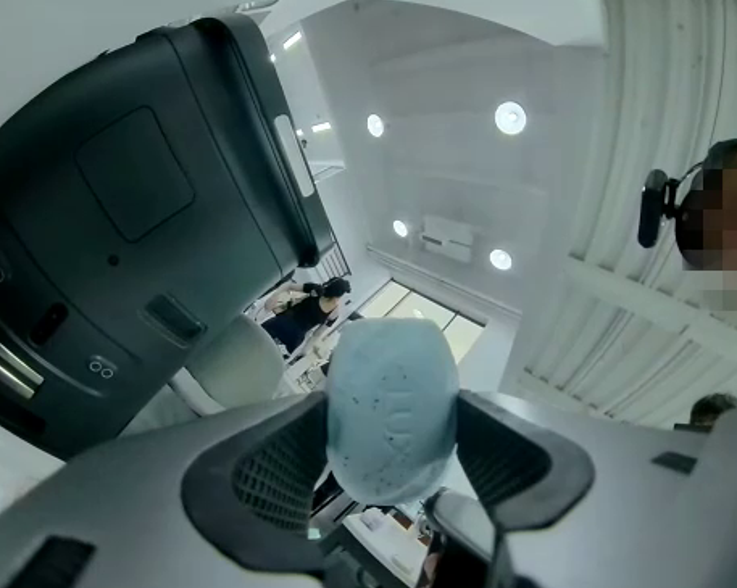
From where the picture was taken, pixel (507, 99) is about 8.2 feet away.
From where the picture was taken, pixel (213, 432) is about 0.2 feet away.
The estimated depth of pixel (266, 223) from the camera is 1.3 feet.
